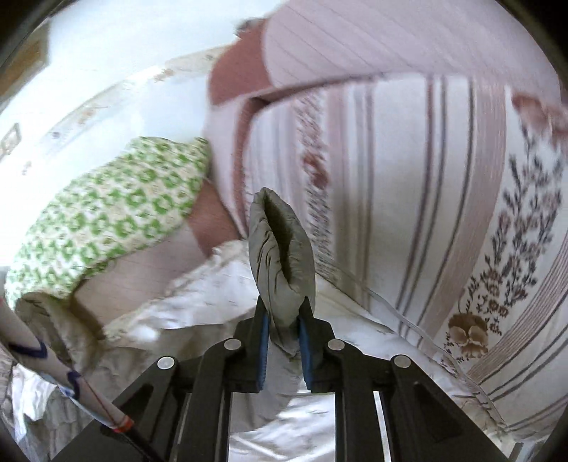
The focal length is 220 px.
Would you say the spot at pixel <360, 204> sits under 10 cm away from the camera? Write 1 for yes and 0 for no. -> 0
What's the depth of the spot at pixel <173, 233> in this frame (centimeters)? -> 48.8 cm.
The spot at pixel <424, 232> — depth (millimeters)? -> 174 mm.
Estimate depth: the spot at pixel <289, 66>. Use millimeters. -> 268 mm.
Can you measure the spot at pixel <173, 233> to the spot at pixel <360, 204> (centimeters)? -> 43.5 cm.
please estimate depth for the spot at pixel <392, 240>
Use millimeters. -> 213 mm.
